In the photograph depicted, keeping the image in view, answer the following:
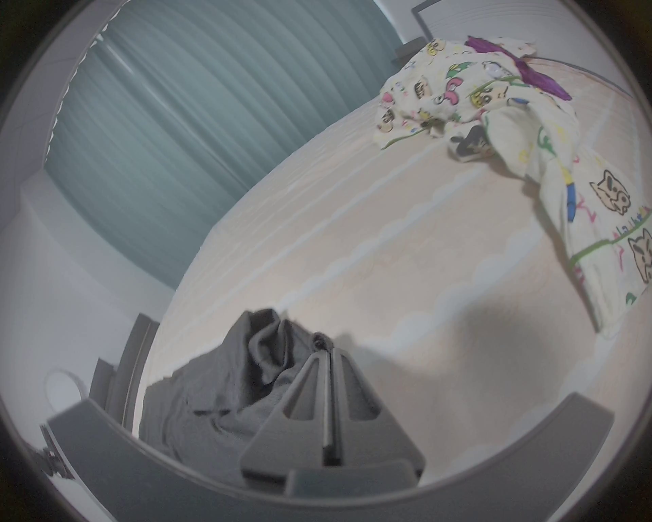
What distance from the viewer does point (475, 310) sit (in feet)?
0.24

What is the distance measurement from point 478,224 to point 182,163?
1716 millimetres

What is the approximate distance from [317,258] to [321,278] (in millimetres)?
28

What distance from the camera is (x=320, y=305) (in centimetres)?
13.9

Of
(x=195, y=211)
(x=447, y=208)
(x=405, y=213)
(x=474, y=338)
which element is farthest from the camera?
(x=195, y=211)

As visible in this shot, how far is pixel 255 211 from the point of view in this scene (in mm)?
483

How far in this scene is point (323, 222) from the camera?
21.2cm

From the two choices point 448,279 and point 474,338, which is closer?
point 474,338

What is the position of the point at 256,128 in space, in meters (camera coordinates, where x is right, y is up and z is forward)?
(-0.490, 0.948, 1.026)

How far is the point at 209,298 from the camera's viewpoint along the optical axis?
307 millimetres

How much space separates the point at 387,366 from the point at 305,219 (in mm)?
209

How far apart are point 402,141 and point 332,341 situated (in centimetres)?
28.3

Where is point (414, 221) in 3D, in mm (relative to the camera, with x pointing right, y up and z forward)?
(72, 32, 131)

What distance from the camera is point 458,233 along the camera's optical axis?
0.336 ft

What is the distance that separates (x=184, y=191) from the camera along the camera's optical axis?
117.6cm

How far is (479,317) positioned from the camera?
7.0 centimetres

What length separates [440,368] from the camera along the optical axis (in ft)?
0.23

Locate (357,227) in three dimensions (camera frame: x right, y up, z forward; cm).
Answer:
(3.1, 3.3, 16.8)

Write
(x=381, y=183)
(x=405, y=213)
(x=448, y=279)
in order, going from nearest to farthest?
1. (x=448, y=279)
2. (x=405, y=213)
3. (x=381, y=183)

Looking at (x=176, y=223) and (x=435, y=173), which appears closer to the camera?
(x=435, y=173)

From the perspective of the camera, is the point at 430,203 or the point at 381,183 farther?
the point at 381,183

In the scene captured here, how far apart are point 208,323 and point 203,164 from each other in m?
1.41

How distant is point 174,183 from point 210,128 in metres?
0.55
